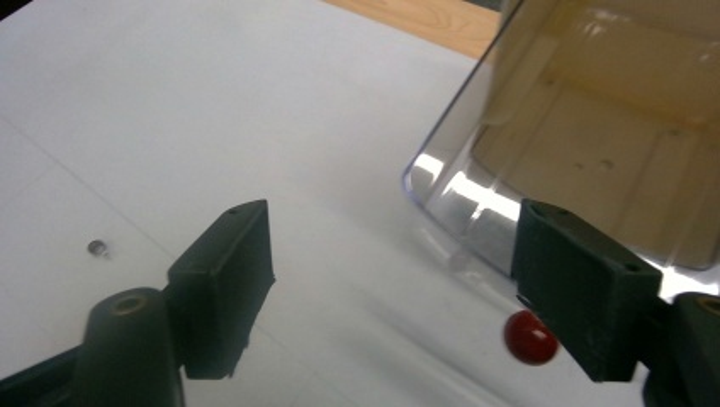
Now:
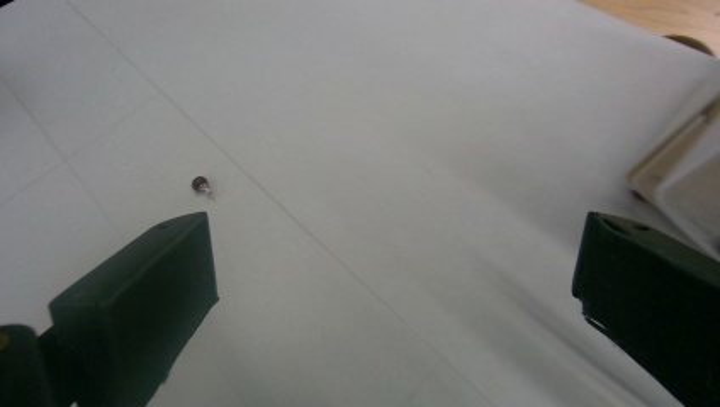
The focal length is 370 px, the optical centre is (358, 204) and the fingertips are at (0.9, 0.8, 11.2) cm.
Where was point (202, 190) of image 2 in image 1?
[98, 252]
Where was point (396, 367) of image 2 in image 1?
[276, 386]
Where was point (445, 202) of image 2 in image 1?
[316, 234]
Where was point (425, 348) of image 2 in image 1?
[300, 366]
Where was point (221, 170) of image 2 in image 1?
[117, 231]
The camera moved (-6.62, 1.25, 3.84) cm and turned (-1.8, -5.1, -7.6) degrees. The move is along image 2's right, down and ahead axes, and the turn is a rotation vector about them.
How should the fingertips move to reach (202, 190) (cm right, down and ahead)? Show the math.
In image 1: (98, 252)
Lens distortion: small
With the camera's turn undone = (98, 252) rotated by (1.8, 5.1, 7.6) degrees = (142, 207)
Disparity in x = 142 - 202 = -60 px
Pixels from centre = 142 - 358 = -216 px
Depth = (focal length · move right - pixels from centre · move ahead) / disparity = (370 · (-6.62) - (-216) · 3.84) / (-60) = (-2449.4 - (-829.44)) / (-60) = -1619.96 / (-60) = 27.0 cm
Right of the camera = (x - centre x) · depth / focal length = (202 - 358) · 27.0 / 370 = -11.4 cm
Down from the camera = (y - centre y) · depth / focal length = (190 - 204) · 27.0 / 370 = -1.0 cm
From the fingertips = (right, down, depth) - fingertips = (-11.4, -1.0, 27.0) - (0.9, 0.8, 11.2) = (-12.3, -1.8, 15.8) cm
Between the fingers? no
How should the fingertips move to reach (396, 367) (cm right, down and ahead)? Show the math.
In image 1: (276, 386)
Lens distortion: small
With the camera's turn undone = (276, 386) rotated by (1.8, 5.1, 7.6) degrees = (289, 359)
Disparity in x = 289 - 396 = -107 px
Pixels from centre = 289 - 358 = -69 px
Depth = (focal length · move right - pixels from centre · move ahead) / disparity = (370 · (-6.62) - (-69) · 3.84) / (-107) = (-2449.4 - (-264.96)) / (-107) = -2184.44 / (-107) = 20.4 cm
Right of the camera = (x - centre x) · depth / focal length = (396 - 358) · 20.4 / 370 = 2.1 cm
Down from the camera = (y - centre y) · depth / focal length = (367 - 204) · 20.4 / 370 = 9.0 cm
From the fingertips = (right, down, depth) - fingertips = (2.1, 9.0, 20.4) - (0.9, 0.8, 11.2) = (1.2, 8.2, 9.2) cm
Between the fingers? no
